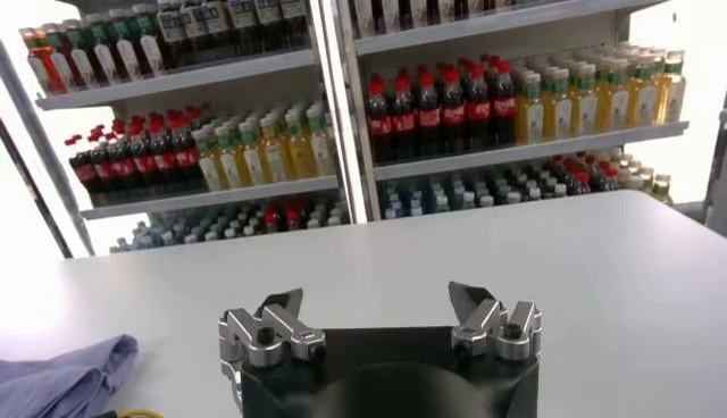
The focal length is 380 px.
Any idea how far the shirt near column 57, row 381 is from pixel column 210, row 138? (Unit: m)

0.954

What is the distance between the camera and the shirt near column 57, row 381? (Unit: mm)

329

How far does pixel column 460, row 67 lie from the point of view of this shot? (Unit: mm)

1206

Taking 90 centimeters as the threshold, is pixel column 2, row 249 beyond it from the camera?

Yes.

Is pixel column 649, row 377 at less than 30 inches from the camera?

Yes.

